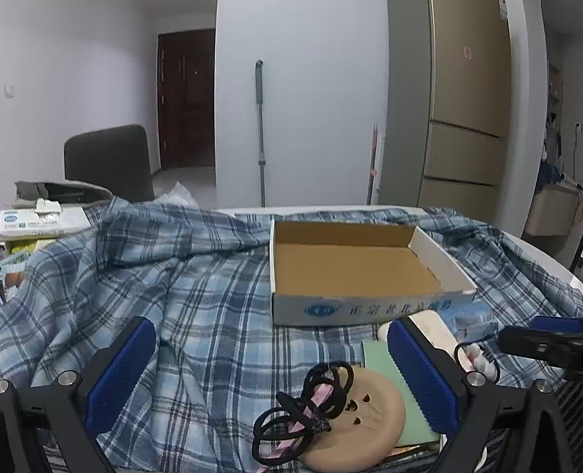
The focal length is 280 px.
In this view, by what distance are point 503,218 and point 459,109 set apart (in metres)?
0.82

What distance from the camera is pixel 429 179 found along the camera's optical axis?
1.11 metres

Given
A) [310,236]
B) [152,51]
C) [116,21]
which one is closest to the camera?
[310,236]

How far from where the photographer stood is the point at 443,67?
0.88 m

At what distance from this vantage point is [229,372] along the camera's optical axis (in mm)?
214

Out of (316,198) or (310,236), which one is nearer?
(310,236)

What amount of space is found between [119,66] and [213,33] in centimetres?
156.5

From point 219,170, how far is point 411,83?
3.577 feet

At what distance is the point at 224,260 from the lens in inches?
15.04

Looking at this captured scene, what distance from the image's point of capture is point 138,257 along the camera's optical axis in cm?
32.1

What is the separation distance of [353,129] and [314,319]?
1397 mm

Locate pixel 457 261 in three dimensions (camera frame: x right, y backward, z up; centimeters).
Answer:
(27.3, -39.9, -3.9)

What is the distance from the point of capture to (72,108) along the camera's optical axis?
152.9 cm

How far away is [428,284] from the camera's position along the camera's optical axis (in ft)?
1.16

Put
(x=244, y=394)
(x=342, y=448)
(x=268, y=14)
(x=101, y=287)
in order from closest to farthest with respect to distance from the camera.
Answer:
(x=342, y=448) → (x=244, y=394) → (x=101, y=287) → (x=268, y=14)

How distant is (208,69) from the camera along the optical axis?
3.31 metres

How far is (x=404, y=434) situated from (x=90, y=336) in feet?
0.96

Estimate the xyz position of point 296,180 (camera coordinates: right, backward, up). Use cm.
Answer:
(3.2, -153.6, 30.8)

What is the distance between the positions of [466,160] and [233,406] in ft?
4.34

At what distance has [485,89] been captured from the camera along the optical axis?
921mm

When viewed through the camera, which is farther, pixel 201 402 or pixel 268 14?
pixel 268 14

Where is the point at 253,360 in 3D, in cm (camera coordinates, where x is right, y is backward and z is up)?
(-3.3, -23.3, -11.2)

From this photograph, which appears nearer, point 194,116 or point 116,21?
point 116,21
